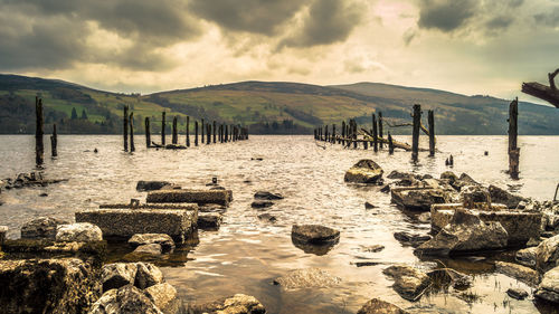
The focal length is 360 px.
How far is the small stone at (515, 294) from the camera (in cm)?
494.9
